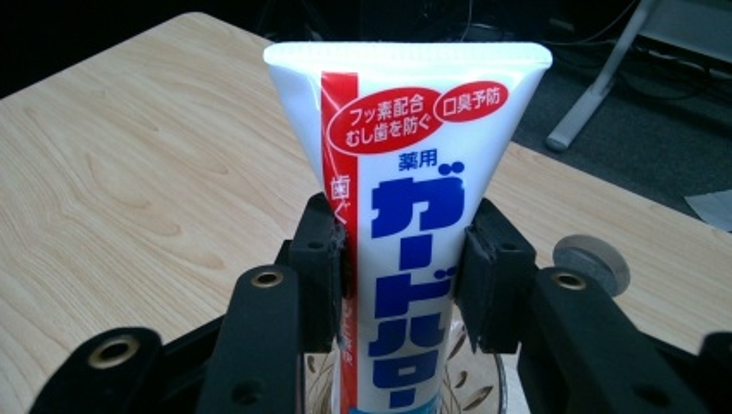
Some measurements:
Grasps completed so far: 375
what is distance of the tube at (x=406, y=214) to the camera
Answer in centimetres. 8.1 centimetres.
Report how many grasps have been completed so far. 375 grasps
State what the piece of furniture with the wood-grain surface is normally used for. It is normally used as a flat surface for working or setting things on.
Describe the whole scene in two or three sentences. A black gripper holds a white tube with red and blue Japanese lettering between its two jaws. Below it is a light wood-grain tabletop, with part of a clear patterned item visible behind the tube's lower end. The background is dark, with a grey floor and a pale metal leg at the upper right.
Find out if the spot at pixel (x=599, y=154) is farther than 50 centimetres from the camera Yes.
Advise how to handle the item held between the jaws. Grip it gently, because squeezing a soft tube too hard could push out its contents.
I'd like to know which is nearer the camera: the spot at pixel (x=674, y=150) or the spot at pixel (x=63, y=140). The spot at pixel (x=63, y=140).
